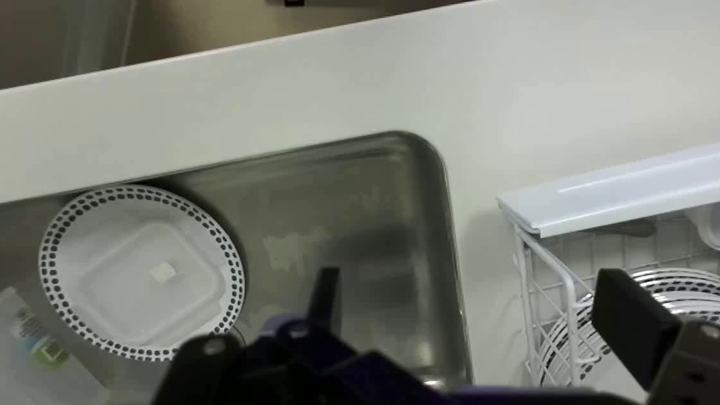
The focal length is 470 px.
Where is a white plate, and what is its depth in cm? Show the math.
Position in the image: (142, 271)
Endpoints: (56, 310), (223, 229)
Apparent span = √((223 − 56)² + (310 − 229)²) = 186 px
Physical span ≈ 26.1 cm
Distance from the camera = focal length × physical span ÷ apparent span = 470 × 26.1 ÷ 186 = 66.0 cm
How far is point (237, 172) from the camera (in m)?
0.603
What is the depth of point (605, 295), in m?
0.152
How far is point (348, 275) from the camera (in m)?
0.652
